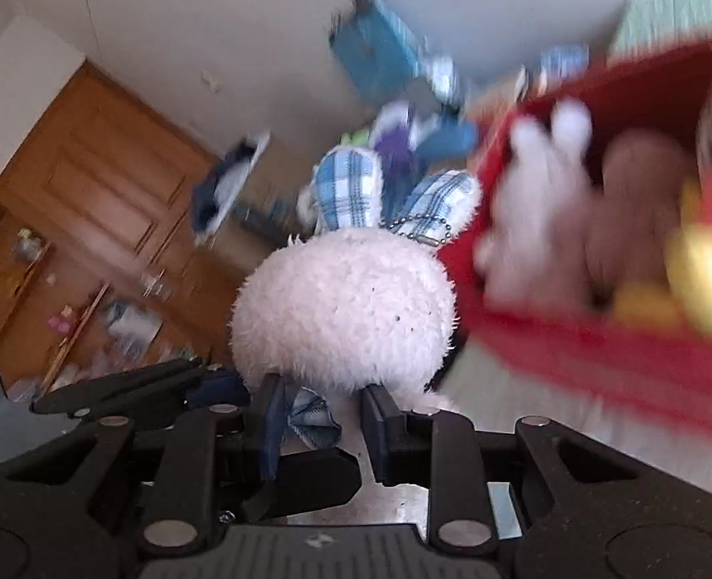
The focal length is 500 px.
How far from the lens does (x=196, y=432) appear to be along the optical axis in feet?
0.27

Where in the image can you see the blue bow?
(308,419)

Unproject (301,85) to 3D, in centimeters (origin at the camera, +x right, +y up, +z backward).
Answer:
(-15.2, 57.8, -134.8)

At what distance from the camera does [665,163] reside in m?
0.25

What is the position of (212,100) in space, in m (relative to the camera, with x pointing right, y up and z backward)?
(-0.556, 0.737, -1.817)

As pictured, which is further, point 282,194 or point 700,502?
point 282,194

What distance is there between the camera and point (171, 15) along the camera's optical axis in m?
1.30

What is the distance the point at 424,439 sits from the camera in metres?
0.10

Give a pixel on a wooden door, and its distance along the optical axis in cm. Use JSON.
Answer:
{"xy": [86, 193], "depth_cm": 236.1}

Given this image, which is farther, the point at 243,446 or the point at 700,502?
the point at 243,446

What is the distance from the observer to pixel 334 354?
0.13 metres

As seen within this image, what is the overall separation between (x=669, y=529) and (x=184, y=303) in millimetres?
2708

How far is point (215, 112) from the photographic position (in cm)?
191.5

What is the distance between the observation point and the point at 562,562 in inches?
2.05

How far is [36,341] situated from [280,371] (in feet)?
10.34

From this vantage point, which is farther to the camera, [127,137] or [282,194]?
[127,137]

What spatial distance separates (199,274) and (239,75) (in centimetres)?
135.1

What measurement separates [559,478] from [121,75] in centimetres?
252.9

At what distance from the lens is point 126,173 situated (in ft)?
7.98
